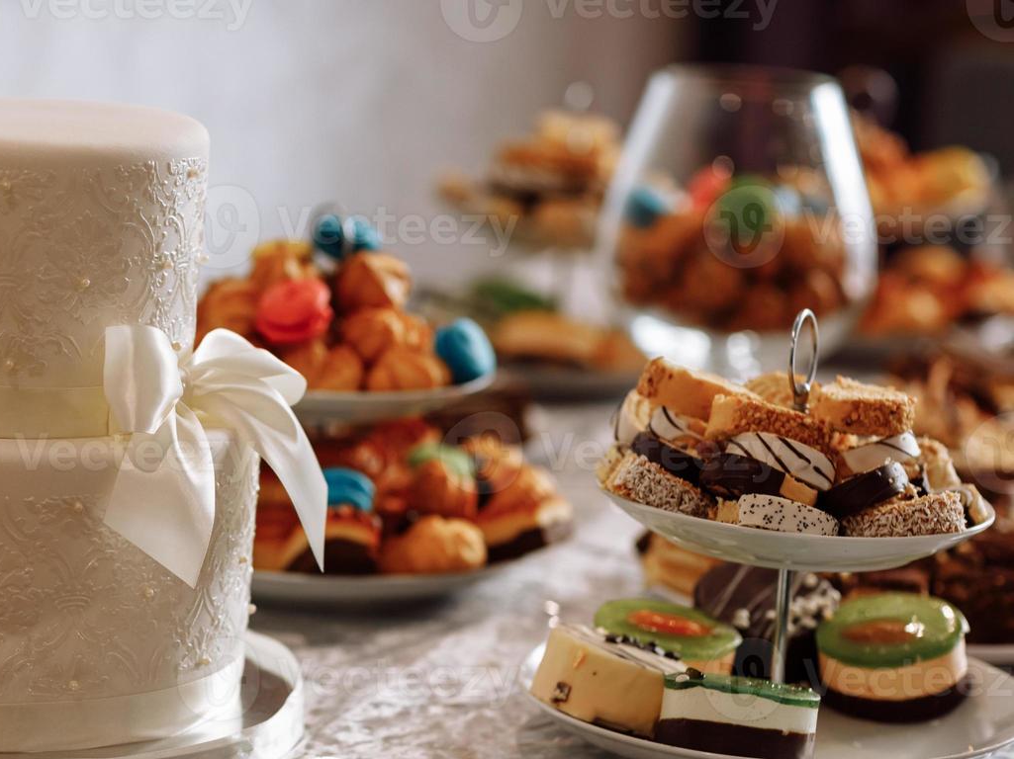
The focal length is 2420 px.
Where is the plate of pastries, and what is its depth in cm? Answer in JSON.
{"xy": [785, 470], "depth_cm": 110.2}
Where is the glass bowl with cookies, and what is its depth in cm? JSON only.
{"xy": [736, 216], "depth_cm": 173.5}
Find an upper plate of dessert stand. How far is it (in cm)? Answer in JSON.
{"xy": [791, 544], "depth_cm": 109.5}
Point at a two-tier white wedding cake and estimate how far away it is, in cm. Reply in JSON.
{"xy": [14, 442], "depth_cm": 105.4}
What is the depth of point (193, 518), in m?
1.06
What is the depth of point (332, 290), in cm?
145.4
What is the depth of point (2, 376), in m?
1.05
